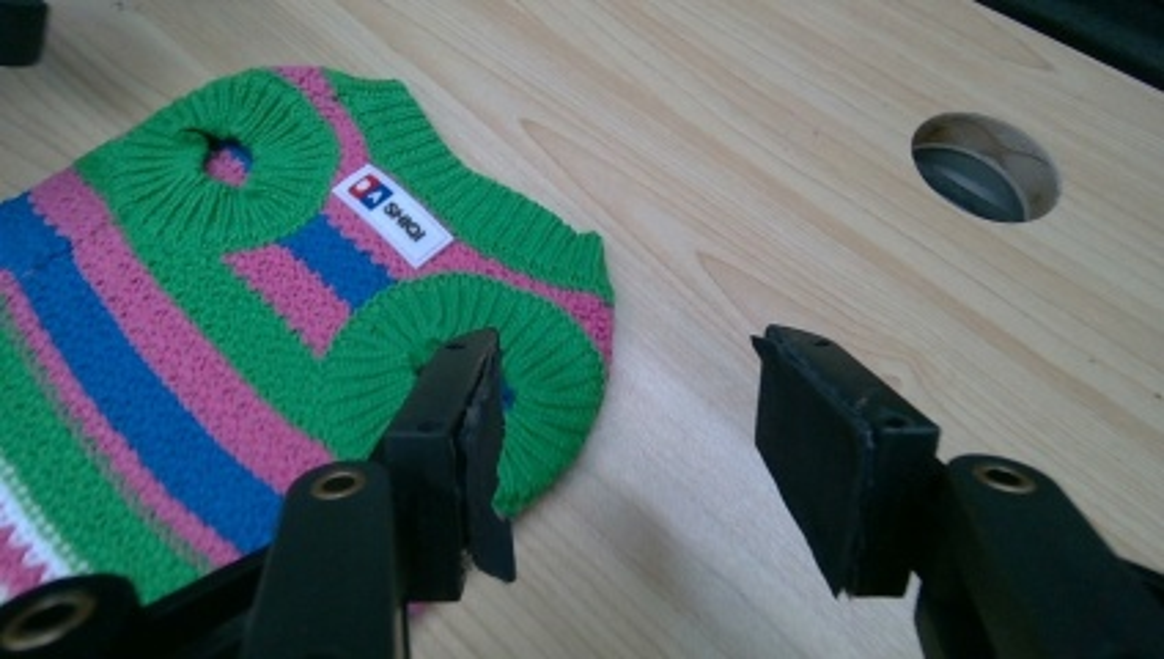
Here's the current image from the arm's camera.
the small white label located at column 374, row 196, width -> Roughly 1.6 cm.
